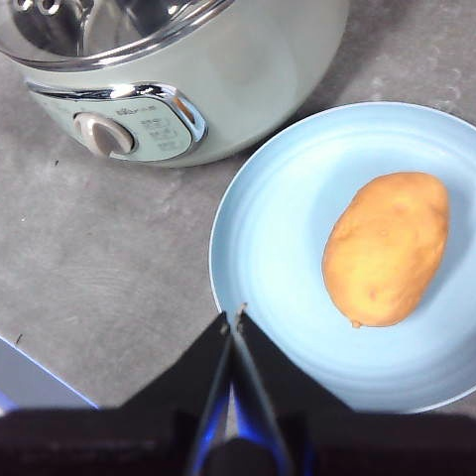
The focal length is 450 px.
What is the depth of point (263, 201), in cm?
32.8
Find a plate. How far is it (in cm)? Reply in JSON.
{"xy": [475, 317], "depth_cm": 26.2}
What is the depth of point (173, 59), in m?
0.241
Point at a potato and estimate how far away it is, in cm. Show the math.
Position in the image: (385, 248)
Opposite edges: (347, 317), (426, 173)
Size in pixels = √((426 - 347)² + (317 - 173)²) = 164 px
True size ≈ 9.2 cm
Distance from the camera = focal length × true size / size in pixels = 450 × 9.2 / 164 = 25.2 cm
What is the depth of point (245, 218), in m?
0.324
